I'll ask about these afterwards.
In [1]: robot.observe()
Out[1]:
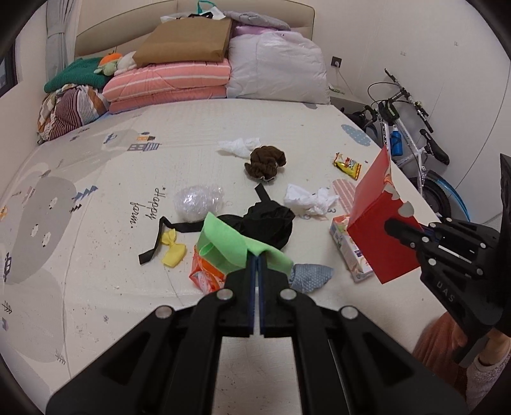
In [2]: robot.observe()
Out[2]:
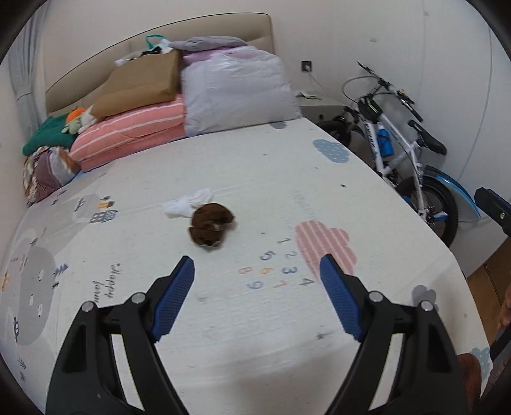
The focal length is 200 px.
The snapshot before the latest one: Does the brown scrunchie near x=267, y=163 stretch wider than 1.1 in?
Yes
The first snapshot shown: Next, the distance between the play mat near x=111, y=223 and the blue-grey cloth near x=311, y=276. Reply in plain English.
Measured point to point, the play mat near x=111, y=223 and the blue-grey cloth near x=311, y=276 are 14.5 in apart.
